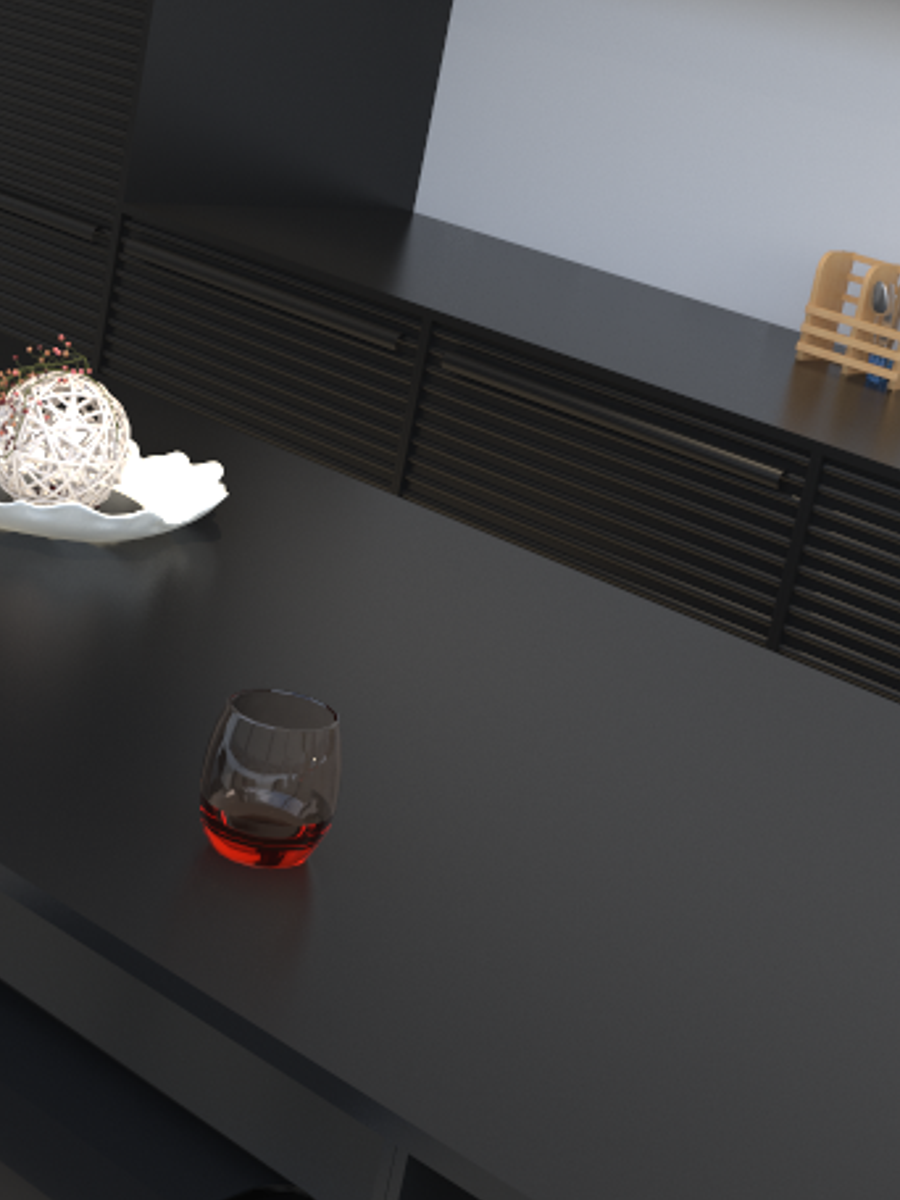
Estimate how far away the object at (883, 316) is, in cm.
388.9
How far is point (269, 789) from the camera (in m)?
1.56
